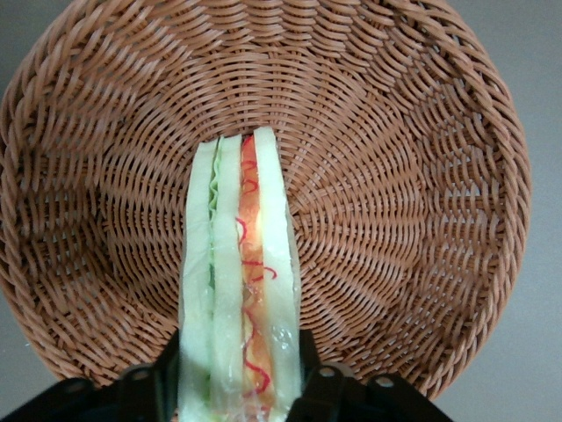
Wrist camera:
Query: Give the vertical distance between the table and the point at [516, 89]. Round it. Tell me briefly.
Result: It's 0 inches up.
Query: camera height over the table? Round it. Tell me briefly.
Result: The camera is at 9 inches.
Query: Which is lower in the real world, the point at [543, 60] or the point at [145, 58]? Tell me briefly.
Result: The point at [543, 60] is lower.
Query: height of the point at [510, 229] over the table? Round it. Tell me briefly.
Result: Its height is 2 inches.
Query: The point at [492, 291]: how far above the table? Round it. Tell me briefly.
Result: Its height is 2 inches.
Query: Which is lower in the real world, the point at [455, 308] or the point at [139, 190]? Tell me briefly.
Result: The point at [139, 190] is lower.
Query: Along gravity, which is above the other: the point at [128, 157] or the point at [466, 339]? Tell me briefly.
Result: The point at [466, 339] is higher.
